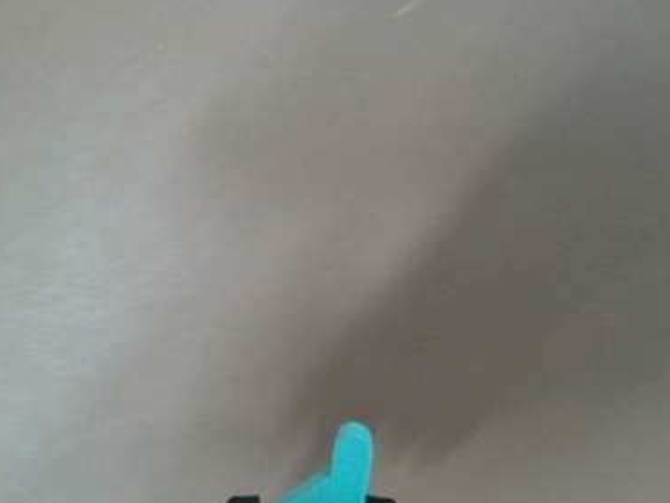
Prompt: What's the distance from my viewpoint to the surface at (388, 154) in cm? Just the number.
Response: 18.9

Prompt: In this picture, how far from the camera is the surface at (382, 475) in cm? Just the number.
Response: 19.8

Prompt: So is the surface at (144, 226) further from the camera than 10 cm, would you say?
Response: Yes

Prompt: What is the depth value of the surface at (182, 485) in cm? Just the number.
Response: 19.5

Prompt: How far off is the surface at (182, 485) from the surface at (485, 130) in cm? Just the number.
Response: 13.0

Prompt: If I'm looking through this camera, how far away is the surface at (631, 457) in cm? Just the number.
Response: 20.0

